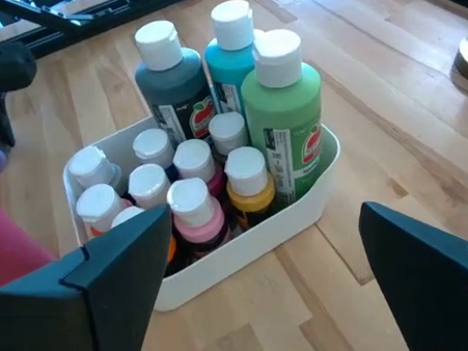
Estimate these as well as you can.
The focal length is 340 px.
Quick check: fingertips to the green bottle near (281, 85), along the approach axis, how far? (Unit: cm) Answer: 10cm
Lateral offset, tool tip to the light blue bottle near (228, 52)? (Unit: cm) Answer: 2cm to the left
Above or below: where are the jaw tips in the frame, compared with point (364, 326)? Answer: Above
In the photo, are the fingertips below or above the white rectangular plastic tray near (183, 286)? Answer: Above
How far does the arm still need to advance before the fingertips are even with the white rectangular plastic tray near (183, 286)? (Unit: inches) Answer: 4in
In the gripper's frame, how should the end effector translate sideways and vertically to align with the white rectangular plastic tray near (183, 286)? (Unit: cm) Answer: 5cm to the left; 12cm down
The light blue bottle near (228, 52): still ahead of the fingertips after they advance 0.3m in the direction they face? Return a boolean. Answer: False
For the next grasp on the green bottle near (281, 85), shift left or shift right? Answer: Right
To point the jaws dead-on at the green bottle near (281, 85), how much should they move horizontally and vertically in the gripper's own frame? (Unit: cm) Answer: 1cm to the right; 3cm up
